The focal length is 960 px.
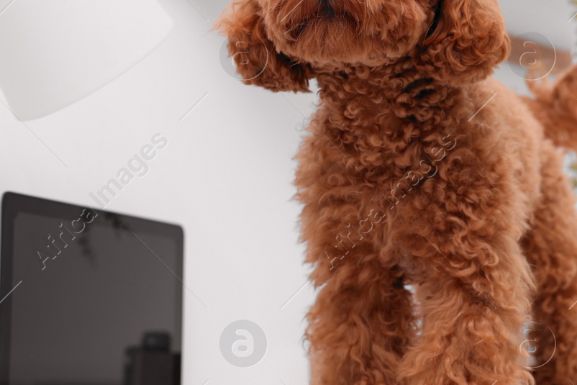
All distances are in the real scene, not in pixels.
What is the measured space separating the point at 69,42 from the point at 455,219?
41cm

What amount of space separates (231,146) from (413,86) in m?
0.64

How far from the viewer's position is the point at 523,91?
214 cm

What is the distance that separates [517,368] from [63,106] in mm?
517

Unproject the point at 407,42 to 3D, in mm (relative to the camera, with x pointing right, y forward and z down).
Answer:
(109, 879, -138)

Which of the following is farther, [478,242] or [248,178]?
[248,178]

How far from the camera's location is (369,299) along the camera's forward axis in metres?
1.06

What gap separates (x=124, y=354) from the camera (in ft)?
4.19

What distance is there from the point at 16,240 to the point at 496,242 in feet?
1.80

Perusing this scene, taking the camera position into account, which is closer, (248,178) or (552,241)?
(552,241)

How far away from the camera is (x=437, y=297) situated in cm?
99

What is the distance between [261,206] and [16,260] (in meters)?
0.55

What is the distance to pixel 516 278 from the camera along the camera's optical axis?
0.99 m

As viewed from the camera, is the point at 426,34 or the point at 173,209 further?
the point at 173,209

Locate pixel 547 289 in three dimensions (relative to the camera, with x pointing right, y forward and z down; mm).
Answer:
(333, 1216, 125)

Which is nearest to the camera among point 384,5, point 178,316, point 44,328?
point 384,5

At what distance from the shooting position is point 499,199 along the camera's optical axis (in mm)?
984

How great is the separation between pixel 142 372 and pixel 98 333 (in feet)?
0.31

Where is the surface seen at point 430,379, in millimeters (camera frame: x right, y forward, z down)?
(143, 960, 188)

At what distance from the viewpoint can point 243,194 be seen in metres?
1.58

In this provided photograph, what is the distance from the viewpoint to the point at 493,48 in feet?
2.90

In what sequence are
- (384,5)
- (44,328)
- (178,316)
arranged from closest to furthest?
(384,5), (44,328), (178,316)

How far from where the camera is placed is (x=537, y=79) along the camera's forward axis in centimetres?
139
